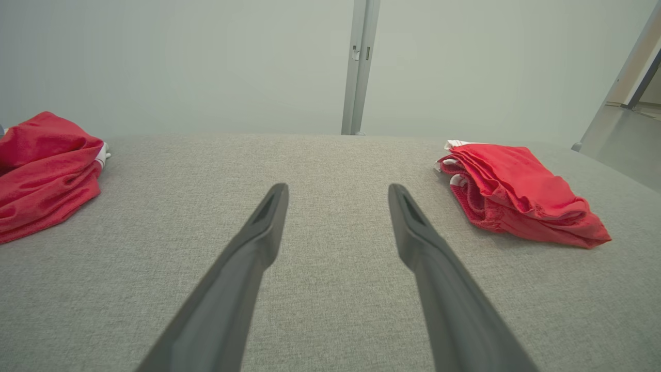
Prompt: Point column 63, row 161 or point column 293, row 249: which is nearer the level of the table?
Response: point column 293, row 249

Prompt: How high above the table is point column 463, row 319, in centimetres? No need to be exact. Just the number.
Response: 14

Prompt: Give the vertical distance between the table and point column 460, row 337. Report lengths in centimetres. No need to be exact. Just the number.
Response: 14

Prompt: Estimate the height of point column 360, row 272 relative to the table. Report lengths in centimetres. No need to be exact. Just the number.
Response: 0

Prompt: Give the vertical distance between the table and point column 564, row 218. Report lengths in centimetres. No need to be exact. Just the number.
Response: 4

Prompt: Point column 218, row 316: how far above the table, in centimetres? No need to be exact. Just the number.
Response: 14

